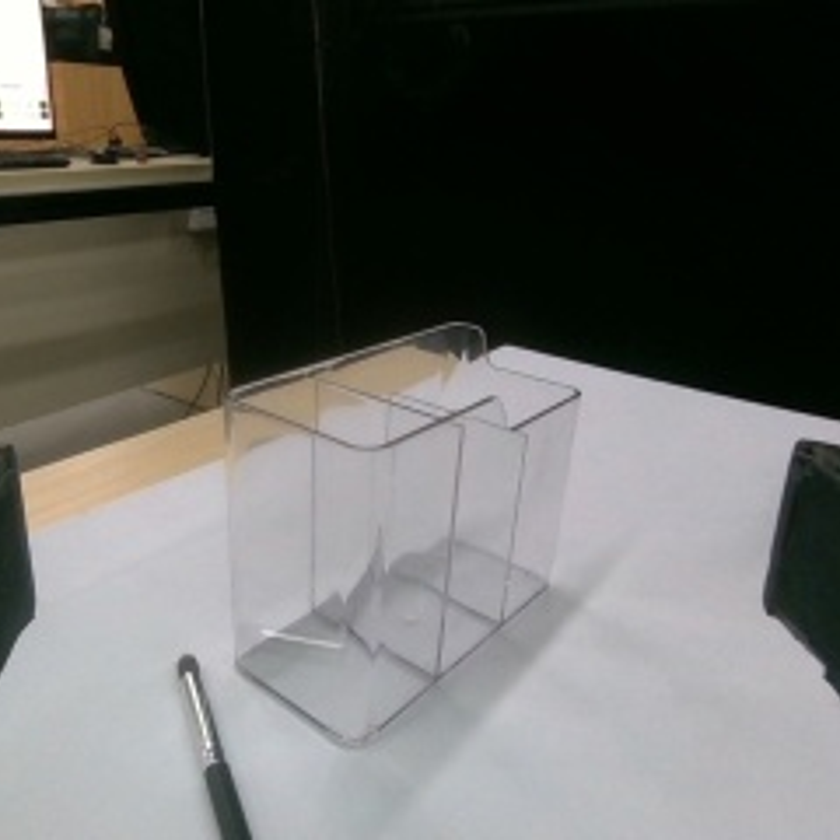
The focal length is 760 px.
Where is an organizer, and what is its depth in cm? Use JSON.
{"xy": [397, 463], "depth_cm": 20.1}
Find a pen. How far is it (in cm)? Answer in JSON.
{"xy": [215, 768], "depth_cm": 21.7}
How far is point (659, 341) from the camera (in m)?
1.00
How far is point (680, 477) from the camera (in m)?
0.41
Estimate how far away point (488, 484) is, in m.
0.24
